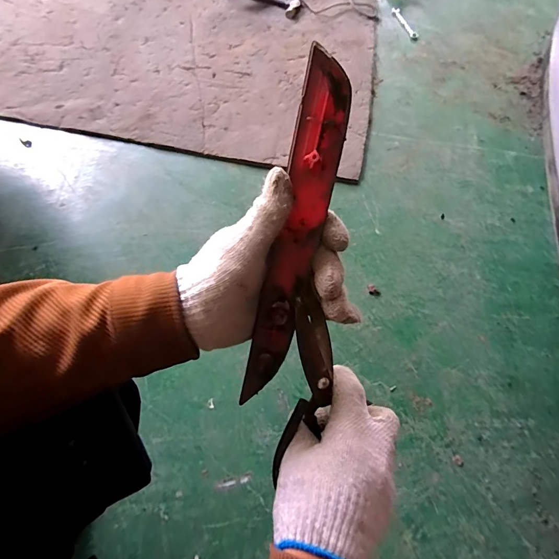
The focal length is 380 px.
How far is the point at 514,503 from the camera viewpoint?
719 mm

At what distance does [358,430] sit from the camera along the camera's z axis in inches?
12.28

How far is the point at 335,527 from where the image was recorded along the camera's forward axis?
28.4 cm

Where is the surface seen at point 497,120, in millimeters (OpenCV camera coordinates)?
(673, -495, 1136)

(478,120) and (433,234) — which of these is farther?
(478,120)

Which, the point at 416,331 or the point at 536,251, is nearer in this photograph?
the point at 416,331

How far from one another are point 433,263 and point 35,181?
1.035m

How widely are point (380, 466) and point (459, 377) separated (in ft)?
1.920

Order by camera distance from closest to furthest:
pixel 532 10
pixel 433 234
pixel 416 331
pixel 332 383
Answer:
pixel 332 383
pixel 416 331
pixel 433 234
pixel 532 10

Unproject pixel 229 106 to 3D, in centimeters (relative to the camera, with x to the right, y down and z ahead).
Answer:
(-15.0, -52.2, 109.1)

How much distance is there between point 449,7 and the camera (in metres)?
1.373

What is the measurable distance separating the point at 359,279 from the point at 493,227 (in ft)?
1.302

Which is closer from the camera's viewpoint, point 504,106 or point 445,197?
point 445,197

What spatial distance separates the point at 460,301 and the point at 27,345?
0.849 m

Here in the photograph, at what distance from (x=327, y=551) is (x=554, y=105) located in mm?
822

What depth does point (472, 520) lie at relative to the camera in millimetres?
703

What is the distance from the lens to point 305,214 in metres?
0.304

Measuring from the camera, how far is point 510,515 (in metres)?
0.710

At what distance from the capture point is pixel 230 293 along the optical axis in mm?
284

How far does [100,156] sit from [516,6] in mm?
1669

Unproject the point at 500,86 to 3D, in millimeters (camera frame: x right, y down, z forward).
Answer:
(732, -643, 1211)

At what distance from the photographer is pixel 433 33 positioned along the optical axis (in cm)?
131.3

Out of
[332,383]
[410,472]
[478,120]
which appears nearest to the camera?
[332,383]
